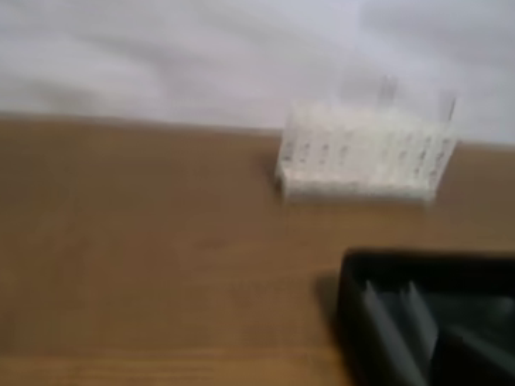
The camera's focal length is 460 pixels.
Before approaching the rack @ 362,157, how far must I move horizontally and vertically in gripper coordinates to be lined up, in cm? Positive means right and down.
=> 15.6, 11.4
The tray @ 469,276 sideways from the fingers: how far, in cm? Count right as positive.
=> 21.1
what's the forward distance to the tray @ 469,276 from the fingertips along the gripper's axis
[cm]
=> 23.8
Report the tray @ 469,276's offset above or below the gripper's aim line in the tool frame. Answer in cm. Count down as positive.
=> 15.9
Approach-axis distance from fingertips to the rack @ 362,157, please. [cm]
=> 38.0
